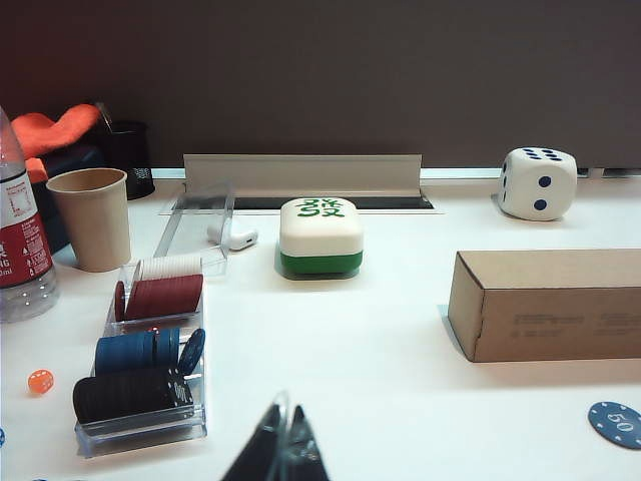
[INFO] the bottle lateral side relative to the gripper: left
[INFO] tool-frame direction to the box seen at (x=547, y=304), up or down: down
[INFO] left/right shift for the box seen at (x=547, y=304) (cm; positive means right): +17.0
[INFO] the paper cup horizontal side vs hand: left
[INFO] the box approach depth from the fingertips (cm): 21.3
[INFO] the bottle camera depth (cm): 37.6
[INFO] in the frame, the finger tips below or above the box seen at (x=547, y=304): below
